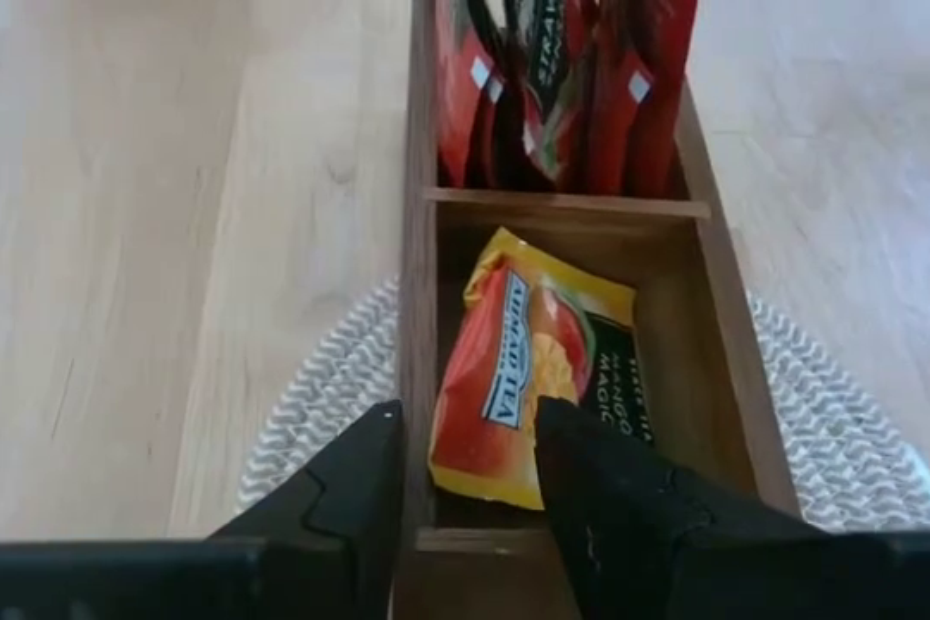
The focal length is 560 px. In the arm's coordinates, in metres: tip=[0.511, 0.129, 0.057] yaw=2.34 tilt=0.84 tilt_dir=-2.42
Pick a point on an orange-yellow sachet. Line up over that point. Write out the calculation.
Orange-yellow sachet: at (529, 379)
Spot straight below the gripper: (464, 412)
Error right in the picture ≈ 0.014 m
Error up in the picture ≈ 0.007 m
Picture right, in the arm's axes = (cos(yaw), sin(yaw)) = (cos(2.34), sin(2.34)) = (-0.696, 0.718)
Picture up, in the arm's axes = (-sin(yaw), cos(yaw)) = (-0.718, -0.696)
Move = error right × picture right + error up × picture up = 0.014 × (-0.696, 0.718) + 0.007 × (-0.718, -0.696) = (-0.015, 0.005) m
Goal = tip + move = (0.511, 0.129) + (-0.015, 0.005) = (0.496, 0.134) m
Distance to move = √((-0.015)² + 0.005²) = 0.016 m
Lined up before moving (within 0.02 m)? 0.016 < 0.02, so yes
